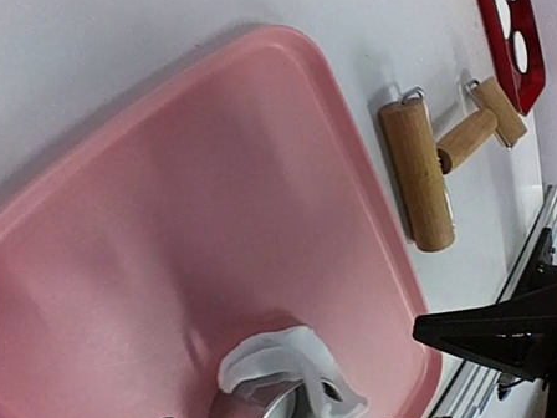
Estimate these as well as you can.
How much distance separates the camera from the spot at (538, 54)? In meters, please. The camera is 0.48 m from the spot at (538, 54).
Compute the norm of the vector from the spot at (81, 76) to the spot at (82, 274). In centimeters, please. That's roughly 7 cm.
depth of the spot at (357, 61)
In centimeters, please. Its depth is about 25 cm.
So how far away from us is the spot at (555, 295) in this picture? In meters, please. 0.16 m.
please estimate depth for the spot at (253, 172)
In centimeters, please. The camera is 20 cm from the spot at (253, 172).
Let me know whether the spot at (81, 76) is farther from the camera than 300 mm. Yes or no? no
